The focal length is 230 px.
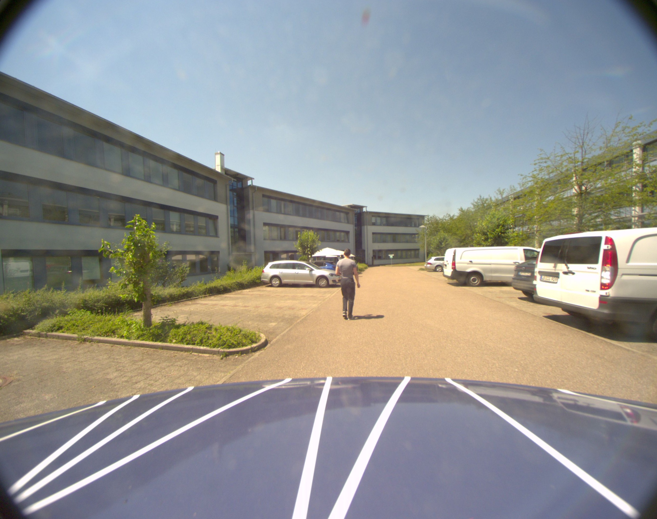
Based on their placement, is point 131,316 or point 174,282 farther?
point 174,282

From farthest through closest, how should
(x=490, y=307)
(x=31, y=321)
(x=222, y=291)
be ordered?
(x=222, y=291) → (x=490, y=307) → (x=31, y=321)

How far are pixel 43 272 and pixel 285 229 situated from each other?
20.3 metres

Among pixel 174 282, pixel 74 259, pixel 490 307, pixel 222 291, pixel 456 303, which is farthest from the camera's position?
pixel 74 259

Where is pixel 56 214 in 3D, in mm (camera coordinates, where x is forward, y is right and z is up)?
(11098, -13130, 2287)

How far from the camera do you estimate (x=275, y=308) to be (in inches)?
314

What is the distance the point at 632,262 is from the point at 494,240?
32.1 feet

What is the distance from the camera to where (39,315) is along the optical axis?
16.7 ft

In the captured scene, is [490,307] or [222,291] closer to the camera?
[490,307]

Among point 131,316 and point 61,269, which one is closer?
point 131,316

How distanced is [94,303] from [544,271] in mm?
11143

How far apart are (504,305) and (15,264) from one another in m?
19.2

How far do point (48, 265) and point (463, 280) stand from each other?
19.5 meters

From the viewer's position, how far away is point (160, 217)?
59.4 feet

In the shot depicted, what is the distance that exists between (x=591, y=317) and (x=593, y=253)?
1.11m

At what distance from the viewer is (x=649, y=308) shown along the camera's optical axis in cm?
358

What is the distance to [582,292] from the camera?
4.14 m

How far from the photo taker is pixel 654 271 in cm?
360

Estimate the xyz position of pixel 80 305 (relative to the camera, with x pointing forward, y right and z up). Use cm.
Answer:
(576, -622, -109)

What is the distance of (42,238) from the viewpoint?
10.4m

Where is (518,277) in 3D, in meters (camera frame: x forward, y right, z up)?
(7.36, 6.02, -0.51)

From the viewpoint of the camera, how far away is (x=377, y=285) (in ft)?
43.9

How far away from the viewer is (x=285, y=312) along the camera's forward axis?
24.3 feet
